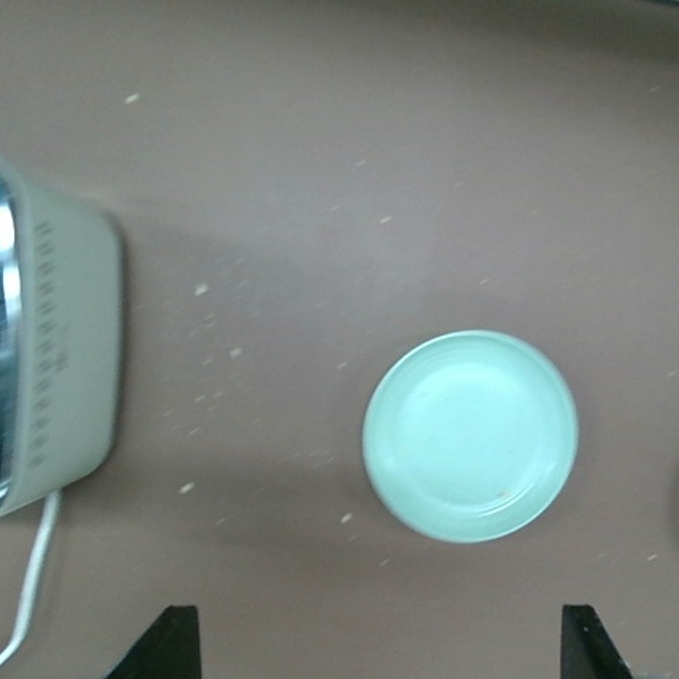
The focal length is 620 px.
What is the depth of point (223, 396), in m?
0.569
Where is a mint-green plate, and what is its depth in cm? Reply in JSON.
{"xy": [470, 426], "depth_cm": 58.7}
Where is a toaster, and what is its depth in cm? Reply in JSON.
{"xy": [13, 261], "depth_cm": 37.6}
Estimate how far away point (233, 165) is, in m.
0.555
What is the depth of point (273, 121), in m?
0.555
